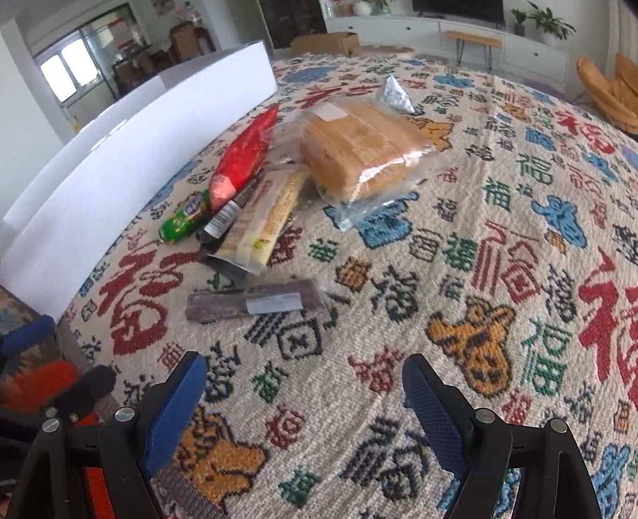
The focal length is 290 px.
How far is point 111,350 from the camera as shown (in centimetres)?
18.3

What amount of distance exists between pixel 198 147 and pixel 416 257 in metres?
0.311

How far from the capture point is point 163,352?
17.6cm

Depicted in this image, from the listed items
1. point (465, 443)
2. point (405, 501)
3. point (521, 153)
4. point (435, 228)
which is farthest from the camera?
point (521, 153)

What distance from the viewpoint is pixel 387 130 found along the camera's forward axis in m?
0.187

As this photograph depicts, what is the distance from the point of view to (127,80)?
3.269m

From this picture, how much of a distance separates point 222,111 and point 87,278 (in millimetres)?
284

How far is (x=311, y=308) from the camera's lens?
0.169 meters

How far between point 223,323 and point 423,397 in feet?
0.454

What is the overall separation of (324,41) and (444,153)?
2.789 m

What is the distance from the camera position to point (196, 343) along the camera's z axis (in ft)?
0.579

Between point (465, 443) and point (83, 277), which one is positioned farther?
point (83, 277)

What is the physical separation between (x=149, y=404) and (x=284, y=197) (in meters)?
0.162

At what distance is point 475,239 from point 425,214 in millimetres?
43

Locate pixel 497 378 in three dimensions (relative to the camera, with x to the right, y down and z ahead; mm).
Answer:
(101, 64, 128)

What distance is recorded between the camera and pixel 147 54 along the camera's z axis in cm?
288.2

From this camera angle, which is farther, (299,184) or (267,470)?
(299,184)

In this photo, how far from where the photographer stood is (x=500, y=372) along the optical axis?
129mm

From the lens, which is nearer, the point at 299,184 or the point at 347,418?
the point at 347,418

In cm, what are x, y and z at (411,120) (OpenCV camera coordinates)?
(11.1, -16.7, 30.3)

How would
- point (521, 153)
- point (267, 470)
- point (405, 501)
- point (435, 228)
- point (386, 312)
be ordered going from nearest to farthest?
point (405, 501) < point (267, 470) < point (386, 312) < point (435, 228) < point (521, 153)

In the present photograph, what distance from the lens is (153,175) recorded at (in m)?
0.294

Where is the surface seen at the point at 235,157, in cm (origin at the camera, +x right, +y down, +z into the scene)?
(-7.1, -8.9, 23.1)
